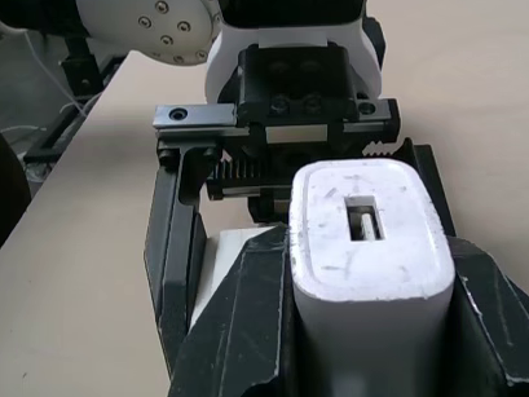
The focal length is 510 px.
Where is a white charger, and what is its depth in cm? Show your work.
Pixel: (374, 272)
Edges: (304, 326), (444, 316)
Apparent size = sqrt((444 - 304)^2 + (326 - 316)^2) = 140 px
Actual size ≈ 1.9 cm
Distance = focal length * actual size / apparent size = 510 * 1.9 / 140 = 6.9 cm
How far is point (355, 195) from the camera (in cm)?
8.0
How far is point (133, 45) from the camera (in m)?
0.25
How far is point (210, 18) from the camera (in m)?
0.24
